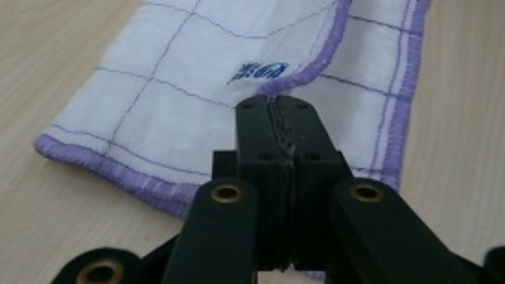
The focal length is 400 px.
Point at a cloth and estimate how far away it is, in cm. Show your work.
Position in the image: (281, 11)
Edge pixels: (130, 20), (414, 75)
Size in the image = √((414 − 130)² + (75 − 20)²) = 289 px
Physical size ≈ 14.9 cm
Distance = focal length × physical size ÷ size in the image = 400 × 14.9 ÷ 289 = 20.6 cm
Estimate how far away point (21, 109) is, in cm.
18.2
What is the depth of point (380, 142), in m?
0.18
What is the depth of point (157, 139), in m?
0.17
